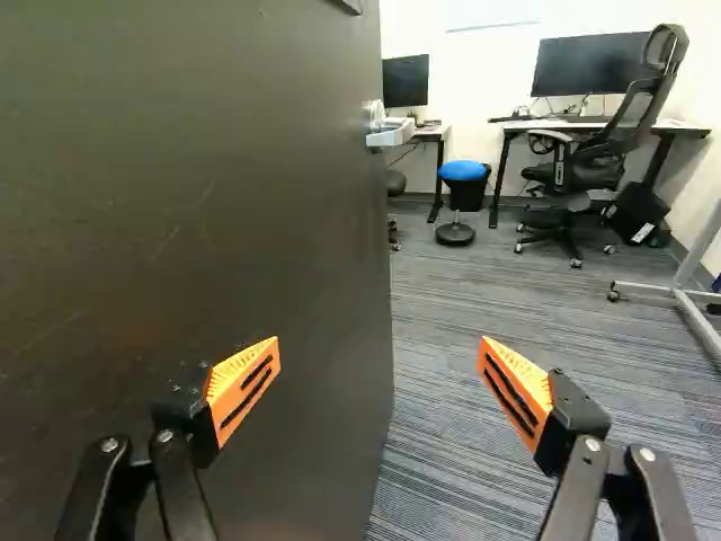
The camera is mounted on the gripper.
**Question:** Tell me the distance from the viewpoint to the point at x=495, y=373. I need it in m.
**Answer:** 0.161 m

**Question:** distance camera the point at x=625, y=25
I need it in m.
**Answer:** 1.846 m

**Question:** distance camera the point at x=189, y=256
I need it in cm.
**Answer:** 14.3 cm

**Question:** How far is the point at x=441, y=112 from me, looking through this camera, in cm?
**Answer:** 254.6 cm

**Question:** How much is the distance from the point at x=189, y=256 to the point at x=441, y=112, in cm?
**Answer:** 299.0 cm

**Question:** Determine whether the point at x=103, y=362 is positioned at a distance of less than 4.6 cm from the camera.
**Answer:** no

